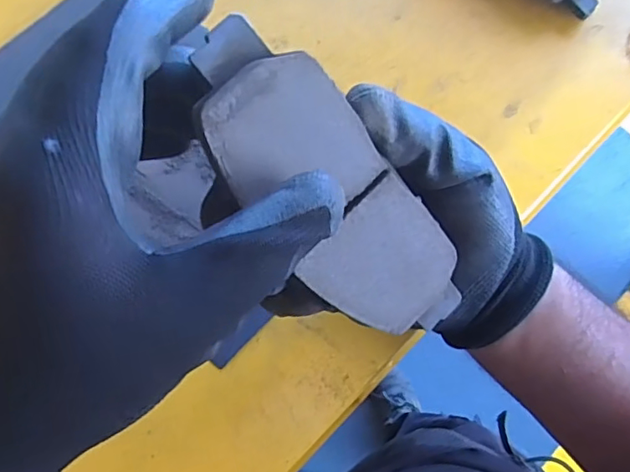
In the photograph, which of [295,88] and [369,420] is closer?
[295,88]

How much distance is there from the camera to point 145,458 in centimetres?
27.1

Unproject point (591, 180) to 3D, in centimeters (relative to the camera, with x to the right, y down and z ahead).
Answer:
(83.4, -16.7, 158.4)

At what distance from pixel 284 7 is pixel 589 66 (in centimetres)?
20.0

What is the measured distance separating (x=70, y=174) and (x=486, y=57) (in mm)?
278

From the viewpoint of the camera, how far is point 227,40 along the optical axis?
182 millimetres

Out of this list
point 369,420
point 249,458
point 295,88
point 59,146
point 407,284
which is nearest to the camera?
point 59,146

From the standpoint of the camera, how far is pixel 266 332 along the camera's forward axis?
290mm

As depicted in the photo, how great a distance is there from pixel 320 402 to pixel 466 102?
0.659 ft

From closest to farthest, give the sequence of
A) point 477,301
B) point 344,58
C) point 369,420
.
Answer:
1. point 477,301
2. point 344,58
3. point 369,420

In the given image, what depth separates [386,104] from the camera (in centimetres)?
19.7

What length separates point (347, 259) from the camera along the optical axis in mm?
207

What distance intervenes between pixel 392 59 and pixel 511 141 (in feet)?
0.30

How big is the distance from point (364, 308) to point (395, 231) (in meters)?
0.03

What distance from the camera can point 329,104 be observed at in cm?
19.1

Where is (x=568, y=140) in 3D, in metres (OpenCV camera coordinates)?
(0.159, -0.060, 0.331)

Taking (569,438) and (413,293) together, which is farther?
(569,438)

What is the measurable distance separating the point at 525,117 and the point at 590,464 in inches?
8.25

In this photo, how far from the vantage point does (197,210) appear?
202mm

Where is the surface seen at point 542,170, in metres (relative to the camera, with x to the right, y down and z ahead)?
(0.142, -0.041, 0.332)

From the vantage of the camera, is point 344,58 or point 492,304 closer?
point 492,304

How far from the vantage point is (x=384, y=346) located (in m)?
0.30

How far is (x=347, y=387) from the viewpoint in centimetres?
29.1
